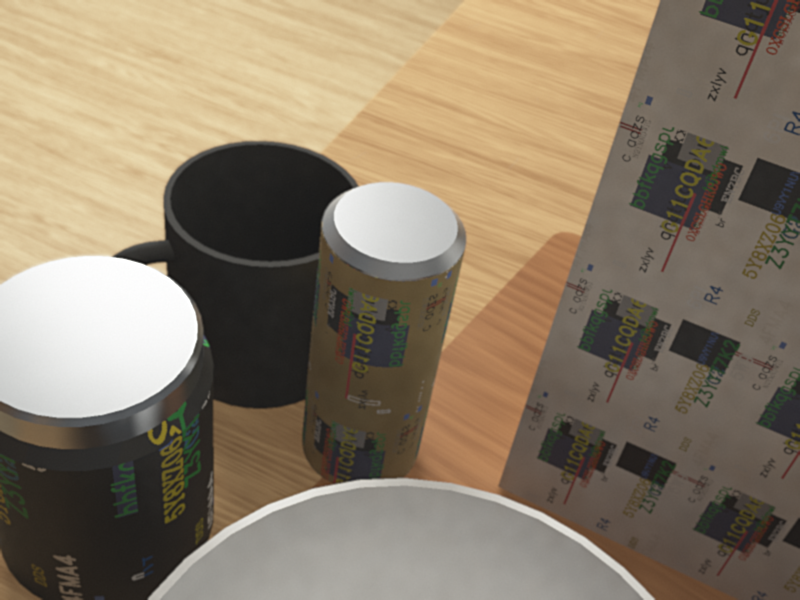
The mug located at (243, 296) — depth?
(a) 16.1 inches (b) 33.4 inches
a
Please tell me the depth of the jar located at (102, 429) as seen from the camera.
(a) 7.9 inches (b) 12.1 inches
b
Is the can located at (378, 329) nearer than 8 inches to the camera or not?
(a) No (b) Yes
a
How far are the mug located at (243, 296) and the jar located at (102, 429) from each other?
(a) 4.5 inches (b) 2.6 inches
a
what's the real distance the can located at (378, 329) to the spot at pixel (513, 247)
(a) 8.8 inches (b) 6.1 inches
a
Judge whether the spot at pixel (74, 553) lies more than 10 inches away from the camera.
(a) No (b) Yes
b
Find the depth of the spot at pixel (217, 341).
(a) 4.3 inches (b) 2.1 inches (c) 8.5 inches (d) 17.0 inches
d
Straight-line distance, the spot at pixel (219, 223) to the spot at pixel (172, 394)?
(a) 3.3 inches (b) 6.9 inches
b
